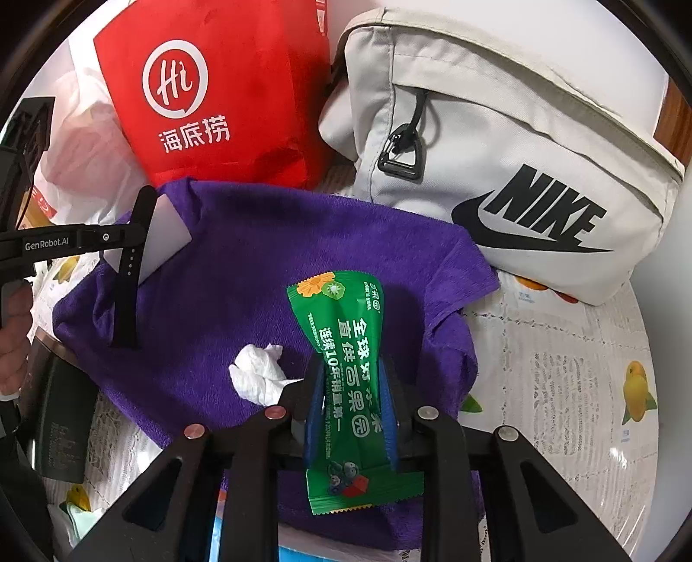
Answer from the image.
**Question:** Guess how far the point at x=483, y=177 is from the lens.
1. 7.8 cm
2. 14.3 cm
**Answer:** 2. 14.3 cm

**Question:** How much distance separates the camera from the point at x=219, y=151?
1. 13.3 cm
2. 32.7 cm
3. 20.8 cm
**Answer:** 3. 20.8 cm

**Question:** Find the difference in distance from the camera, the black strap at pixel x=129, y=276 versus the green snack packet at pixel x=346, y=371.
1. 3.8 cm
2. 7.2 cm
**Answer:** 1. 3.8 cm

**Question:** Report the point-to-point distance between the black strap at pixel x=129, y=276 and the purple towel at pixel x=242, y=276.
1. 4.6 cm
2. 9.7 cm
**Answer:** 2. 9.7 cm

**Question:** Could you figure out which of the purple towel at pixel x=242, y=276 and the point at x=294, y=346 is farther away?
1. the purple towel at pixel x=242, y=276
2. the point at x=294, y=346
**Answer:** 1. the purple towel at pixel x=242, y=276

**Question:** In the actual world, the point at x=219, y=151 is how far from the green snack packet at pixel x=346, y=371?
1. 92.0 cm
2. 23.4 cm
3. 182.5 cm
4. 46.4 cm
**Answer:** 2. 23.4 cm

